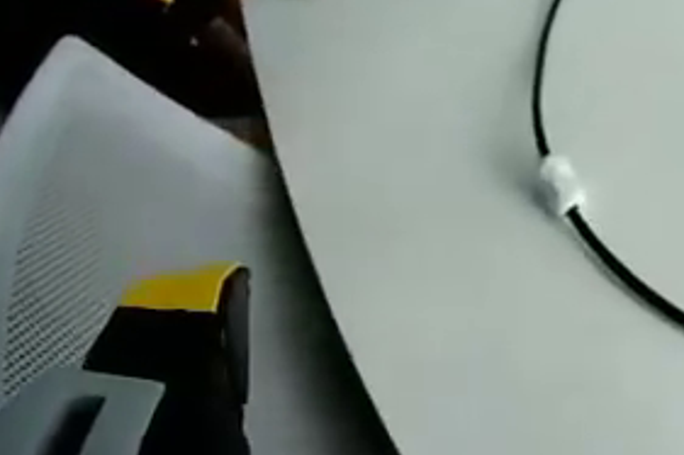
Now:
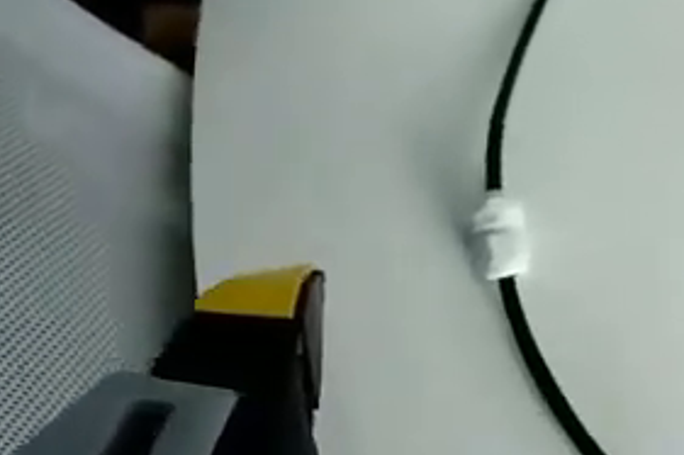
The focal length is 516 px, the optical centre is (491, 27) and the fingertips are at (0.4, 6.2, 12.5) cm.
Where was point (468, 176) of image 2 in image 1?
[523, 151]
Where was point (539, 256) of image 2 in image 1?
[592, 191]
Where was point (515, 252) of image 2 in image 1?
[573, 191]
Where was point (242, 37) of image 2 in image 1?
[309, 107]
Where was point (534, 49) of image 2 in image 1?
[547, 67]
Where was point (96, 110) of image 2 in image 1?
[198, 179]
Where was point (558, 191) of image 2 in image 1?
[595, 155]
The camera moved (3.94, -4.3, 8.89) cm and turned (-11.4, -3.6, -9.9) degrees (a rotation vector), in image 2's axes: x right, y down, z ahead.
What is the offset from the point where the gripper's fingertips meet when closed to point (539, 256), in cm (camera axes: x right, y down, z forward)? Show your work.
Same point in image 1: (592, 191)
Lens distortion: noticeable, but triangulation still works here
Without the rotation = (592, 191) rotated by (11.4, 3.6, 9.9) degrees = (600, 102)
Shift in y = 102 − 256 = -154 px
Pixels from centre = 102 − 27 = 75 px
Depth = (focal length × move down − pixels from centre × move ahead) / shift = (516 × (-4.3) − 75 × 8.89) / (-154) = (-2218.8 − 666.75) / (-154) = -2885.55 / (-154) = 18.7 cm
Right of the camera ≈ 1.9 cm
Down from the camera ≈ 9.0 cm
Offset = (right, down, depth) − fingertips = (1.9, 9.0, 18.7) − (0.4, 6.2, 12.5) = (1.5, 2.8, 6.2) cm
Between the fingers? no
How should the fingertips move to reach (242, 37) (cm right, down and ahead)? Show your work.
Same point in image 1: (309, 107)
Lens distortion: too large to triangulate
Estimated depth ≈ 29.6 cm
Right of the camera ≈ -15.6 cm
Down from the camera ≈ 0.7 cm
Offset = (right, down, depth) − fingertips = (-15.6, 0.7, 29.6) − (0.4, 6.2, 12.5) = (-16.0, -5.5, 17.1) cm
Between the fingers? no
